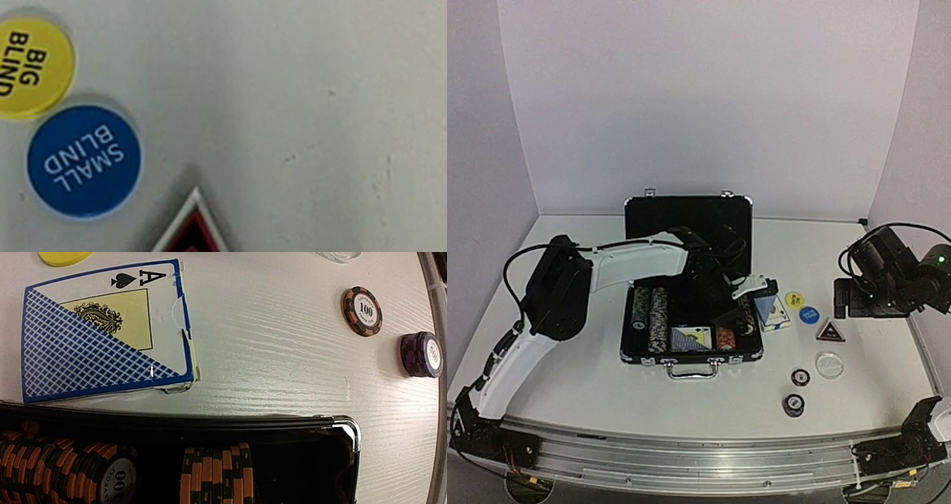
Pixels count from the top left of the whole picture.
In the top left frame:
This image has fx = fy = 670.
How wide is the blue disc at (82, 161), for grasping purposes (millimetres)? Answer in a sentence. Measured across, the blue disc at (82, 161) comes to 50 mm.
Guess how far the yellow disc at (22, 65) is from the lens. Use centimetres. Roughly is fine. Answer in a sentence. The yellow disc at (22, 65) sits 30 cm from the camera.
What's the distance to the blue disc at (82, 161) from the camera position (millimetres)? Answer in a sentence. The distance between the lens and the blue disc at (82, 161) is 287 mm.
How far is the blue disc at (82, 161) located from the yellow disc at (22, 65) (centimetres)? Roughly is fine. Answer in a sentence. A string stretched from the blue disc at (82, 161) to the yellow disc at (22, 65) would measure 6 cm.
